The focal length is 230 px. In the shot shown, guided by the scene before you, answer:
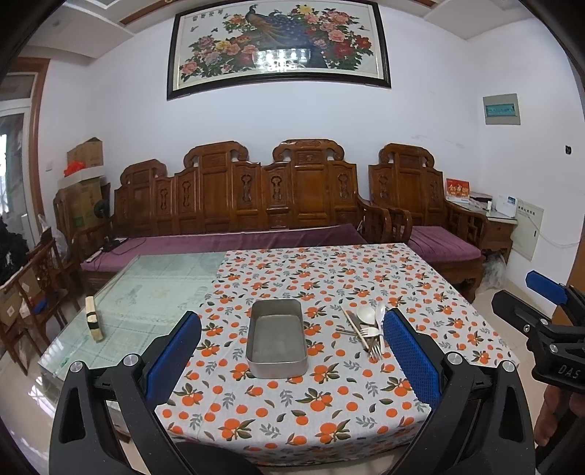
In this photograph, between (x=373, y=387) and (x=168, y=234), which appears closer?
(x=373, y=387)

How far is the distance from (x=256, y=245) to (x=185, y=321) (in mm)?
1263

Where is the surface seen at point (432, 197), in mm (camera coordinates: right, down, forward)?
(1162, -424, 1571)

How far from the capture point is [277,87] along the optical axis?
1374 millimetres

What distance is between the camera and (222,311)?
61.0cm

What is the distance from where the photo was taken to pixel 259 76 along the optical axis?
1327mm

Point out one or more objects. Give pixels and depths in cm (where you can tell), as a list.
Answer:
- small wooden block (93, 318)
- empty rectangular metal tray (277, 338): 50.9 cm
- carved wooden sofa (238, 205): 160.6 cm
- orange-print tablecloth (311, 409): 33.1 cm

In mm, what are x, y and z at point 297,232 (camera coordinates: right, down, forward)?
(38, -107, 1530)

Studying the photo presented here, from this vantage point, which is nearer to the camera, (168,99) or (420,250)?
(420,250)

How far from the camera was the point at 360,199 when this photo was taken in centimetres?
149.0

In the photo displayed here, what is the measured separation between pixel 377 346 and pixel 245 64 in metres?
1.923

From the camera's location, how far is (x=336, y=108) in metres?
1.439

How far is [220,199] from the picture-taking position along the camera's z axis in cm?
159.8

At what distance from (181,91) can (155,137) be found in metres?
0.449

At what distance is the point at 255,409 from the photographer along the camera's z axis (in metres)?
0.332

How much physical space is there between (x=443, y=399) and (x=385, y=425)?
0.369m

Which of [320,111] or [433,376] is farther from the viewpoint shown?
[320,111]

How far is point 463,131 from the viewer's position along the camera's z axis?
1.419 metres
